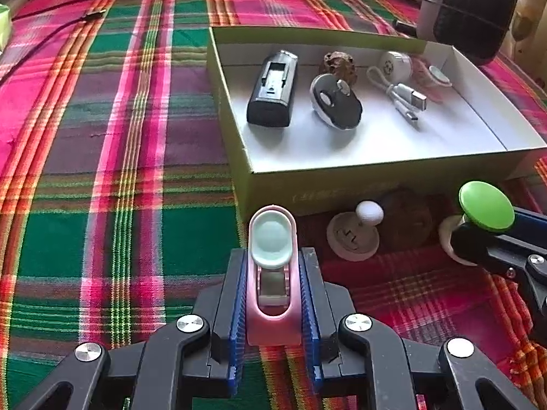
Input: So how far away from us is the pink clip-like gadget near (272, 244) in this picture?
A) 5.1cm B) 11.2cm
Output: B
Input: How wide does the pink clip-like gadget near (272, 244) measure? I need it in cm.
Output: 1.7cm
